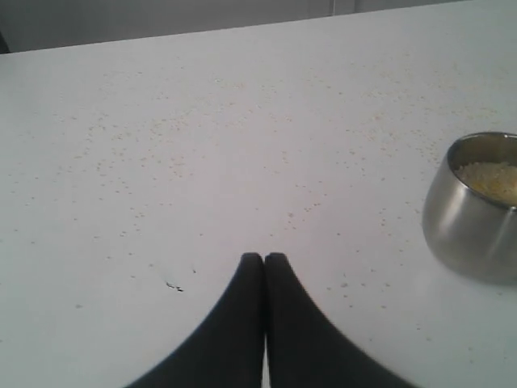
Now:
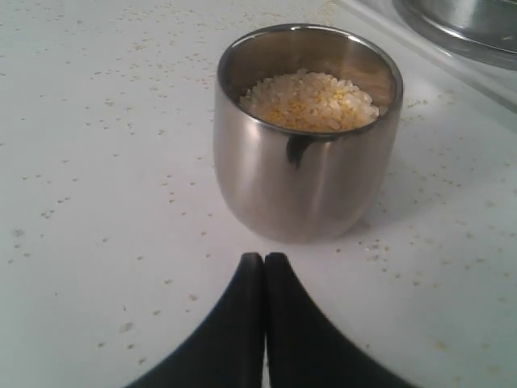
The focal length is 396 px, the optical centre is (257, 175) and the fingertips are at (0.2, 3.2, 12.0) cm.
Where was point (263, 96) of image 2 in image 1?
[471, 173]
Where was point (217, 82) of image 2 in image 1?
[446, 159]
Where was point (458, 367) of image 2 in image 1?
out of view
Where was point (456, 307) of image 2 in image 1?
out of view
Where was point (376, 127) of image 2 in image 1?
out of view
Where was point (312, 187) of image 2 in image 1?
[492, 240]
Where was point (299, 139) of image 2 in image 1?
[492, 206]
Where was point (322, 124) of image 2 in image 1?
[511, 201]
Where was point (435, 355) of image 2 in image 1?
out of view
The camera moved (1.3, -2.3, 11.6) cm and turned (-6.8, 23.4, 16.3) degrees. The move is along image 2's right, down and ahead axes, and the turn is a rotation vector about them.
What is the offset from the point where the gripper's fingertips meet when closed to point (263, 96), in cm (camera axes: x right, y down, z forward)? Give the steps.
In image 1: (471, 173)
Lens distortion: small, but there's too little parallax to triangulate reliably
Estimated depth: about 17.1 cm
Right of the camera = (x - centre x) * depth / focal length = (263 - 257) * 17.1 / 396 = 0.3 cm
Down from the camera = (y - centre y) * depth / focal length = (96 - 175) * 17.1 / 396 = -3.4 cm
From the fingertips = (right, down, depth) - fingertips = (0.3, -3.4, 17.1) - (0.2, 3.2, 12.0) = (0.1, -6.6, 5.1) cm
Between the fingers? no
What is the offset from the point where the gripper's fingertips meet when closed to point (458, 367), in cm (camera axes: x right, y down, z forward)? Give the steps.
In image 1: out of view, so can't triangulate
Estimated depth: about 15.0 cm
Right of the camera: about 7.5 cm
Down from the camera: about 7.1 cm
From the fingertips = (right, down, depth) - fingertips = (7.5, 7.1, 15.0) - (0.2, 3.2, 12.0) = (7.3, 3.9, 3.0) cm
Between the fingers? no
